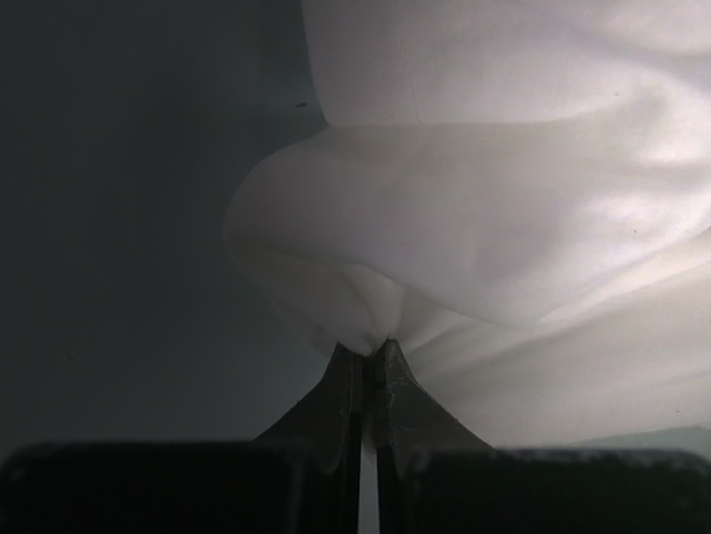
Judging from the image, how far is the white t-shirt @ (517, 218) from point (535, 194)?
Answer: 0.9 centimetres
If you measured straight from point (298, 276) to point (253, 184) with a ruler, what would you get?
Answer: 2.7 centimetres
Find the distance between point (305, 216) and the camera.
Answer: 13.8 centimetres
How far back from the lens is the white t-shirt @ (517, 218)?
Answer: 14.7 centimetres
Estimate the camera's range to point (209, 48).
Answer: 14.4 centimetres
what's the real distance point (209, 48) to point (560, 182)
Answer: 10.5 centimetres
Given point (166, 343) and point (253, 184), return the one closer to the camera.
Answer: Point (253, 184)
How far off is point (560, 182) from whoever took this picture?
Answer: 14.9 centimetres
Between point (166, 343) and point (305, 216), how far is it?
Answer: 6.3 centimetres
